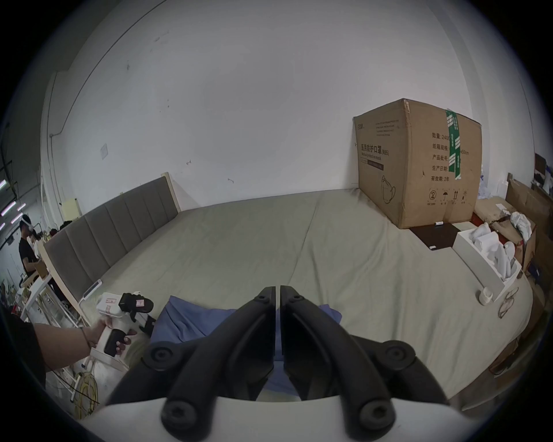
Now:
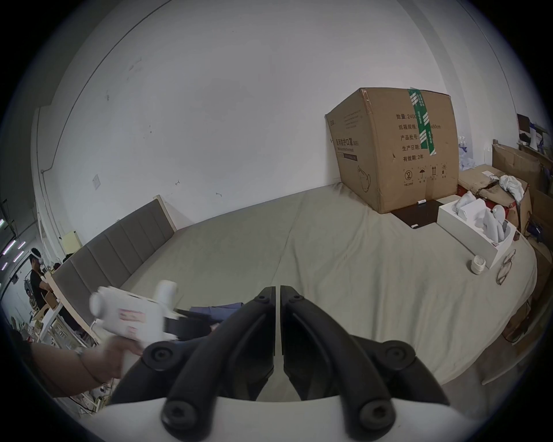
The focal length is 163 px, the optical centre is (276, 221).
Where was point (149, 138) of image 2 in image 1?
[166, 112]
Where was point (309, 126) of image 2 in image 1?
[336, 126]
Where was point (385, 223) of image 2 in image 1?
[405, 239]
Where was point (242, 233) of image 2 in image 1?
[253, 226]
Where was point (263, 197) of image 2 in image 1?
[276, 190]
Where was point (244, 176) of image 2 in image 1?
[261, 165]
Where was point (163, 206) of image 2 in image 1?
[170, 185]
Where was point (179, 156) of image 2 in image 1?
[195, 135]
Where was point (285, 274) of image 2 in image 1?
[302, 279]
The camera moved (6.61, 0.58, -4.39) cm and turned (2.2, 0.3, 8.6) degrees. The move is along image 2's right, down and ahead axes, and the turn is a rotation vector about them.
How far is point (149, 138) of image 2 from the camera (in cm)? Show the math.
In image 1: (166, 112)
Lens distortion: too large to triangulate
Depth ≈ 102.9 cm
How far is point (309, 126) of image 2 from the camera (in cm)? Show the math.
In image 1: (336, 126)
Lens distortion: too large to triangulate
Depth ≈ 98.1 cm
